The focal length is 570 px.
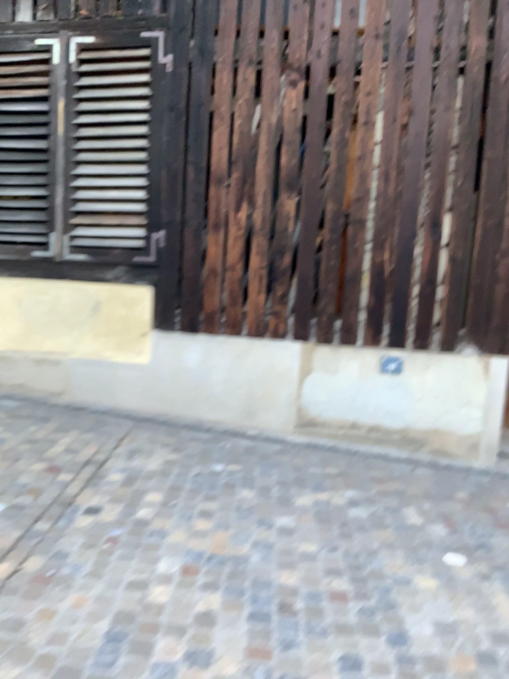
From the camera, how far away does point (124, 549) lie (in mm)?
2561

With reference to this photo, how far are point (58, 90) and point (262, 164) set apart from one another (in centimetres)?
165

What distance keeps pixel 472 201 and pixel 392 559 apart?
2518 mm

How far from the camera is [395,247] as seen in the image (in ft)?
13.3

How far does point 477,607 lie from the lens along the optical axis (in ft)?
7.77

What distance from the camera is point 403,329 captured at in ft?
13.5

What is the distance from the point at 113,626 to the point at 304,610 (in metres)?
0.73

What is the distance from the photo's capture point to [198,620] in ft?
6.98

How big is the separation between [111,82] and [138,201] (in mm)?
884

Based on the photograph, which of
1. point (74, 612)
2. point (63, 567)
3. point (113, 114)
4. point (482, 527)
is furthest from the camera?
point (113, 114)

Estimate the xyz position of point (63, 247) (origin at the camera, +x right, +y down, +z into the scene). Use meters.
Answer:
(-1.47, -0.66, 4.41)

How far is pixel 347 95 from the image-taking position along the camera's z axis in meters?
4.04

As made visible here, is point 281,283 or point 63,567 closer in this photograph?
point 63,567

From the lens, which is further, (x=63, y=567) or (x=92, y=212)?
(x=92, y=212)

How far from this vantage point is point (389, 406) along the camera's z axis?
4180mm

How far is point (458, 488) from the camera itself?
3645mm

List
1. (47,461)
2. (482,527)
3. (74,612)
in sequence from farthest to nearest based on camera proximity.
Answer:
(47,461), (482,527), (74,612)

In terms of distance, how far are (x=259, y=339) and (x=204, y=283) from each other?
588mm

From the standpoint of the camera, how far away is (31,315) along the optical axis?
4.56 meters

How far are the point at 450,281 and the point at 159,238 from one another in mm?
2143

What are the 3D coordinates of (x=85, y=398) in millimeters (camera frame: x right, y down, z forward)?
(-1340, 522, 4535)

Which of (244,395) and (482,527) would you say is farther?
(244,395)

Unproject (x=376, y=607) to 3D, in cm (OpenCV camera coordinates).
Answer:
(49, 111, 230)
